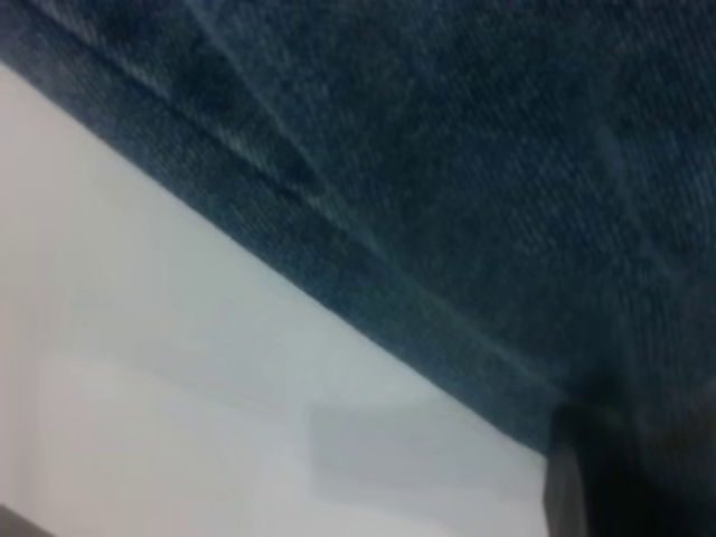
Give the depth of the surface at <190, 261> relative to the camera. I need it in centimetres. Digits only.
12.9
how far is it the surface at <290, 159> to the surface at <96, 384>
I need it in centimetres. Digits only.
6.8
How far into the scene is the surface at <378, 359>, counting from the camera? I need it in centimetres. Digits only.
12.9
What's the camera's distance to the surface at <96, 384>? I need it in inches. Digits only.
5.7
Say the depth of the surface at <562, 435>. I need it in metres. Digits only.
0.114
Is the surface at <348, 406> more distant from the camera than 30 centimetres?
no
